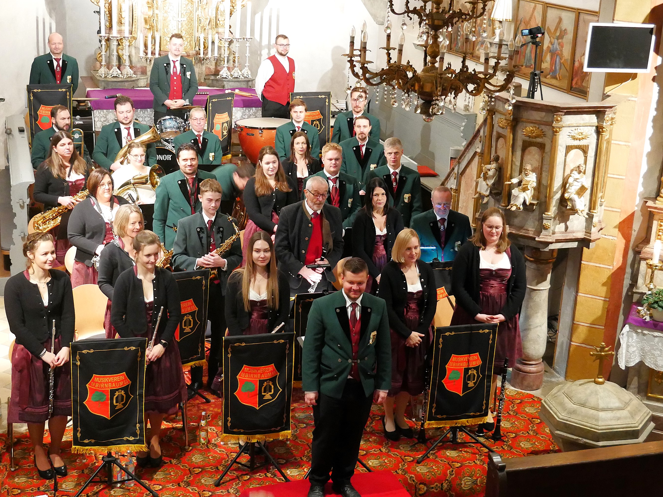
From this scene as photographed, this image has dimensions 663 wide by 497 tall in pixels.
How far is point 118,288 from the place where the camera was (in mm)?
4912

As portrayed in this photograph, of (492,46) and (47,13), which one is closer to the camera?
(492,46)

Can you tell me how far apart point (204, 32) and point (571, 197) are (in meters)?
7.48

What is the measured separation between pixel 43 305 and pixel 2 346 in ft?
8.03

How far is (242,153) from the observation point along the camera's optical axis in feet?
33.6

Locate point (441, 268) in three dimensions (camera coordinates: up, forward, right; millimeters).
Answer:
(-157, 6249, 851)

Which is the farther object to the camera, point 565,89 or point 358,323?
point 565,89

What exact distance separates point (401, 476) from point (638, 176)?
3.07m

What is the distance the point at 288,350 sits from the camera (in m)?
5.05

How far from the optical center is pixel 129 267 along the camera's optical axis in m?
5.35

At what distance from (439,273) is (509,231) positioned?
632 millimetres

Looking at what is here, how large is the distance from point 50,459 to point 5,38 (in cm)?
736

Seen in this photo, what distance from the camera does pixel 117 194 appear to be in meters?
7.18

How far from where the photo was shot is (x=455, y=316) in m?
5.72

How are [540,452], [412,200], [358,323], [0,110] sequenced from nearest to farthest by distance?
[358,323], [540,452], [412,200], [0,110]

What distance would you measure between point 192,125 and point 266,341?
365 centimetres

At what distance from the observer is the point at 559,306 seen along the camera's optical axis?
8025mm

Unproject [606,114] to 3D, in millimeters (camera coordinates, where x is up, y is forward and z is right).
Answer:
(996, 6031, 2047)

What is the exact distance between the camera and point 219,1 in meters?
11.8

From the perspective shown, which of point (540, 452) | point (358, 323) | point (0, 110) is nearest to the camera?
point (358, 323)

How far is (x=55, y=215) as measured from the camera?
711 centimetres

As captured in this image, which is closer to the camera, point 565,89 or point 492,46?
point 492,46

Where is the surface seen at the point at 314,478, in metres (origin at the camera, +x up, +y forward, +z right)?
(-1.32, 4.62, -0.10)
